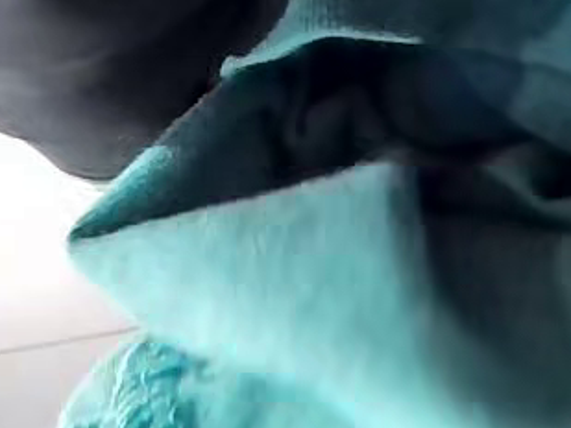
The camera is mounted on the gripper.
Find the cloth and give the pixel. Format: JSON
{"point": [501, 303]}

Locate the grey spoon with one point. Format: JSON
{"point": null}

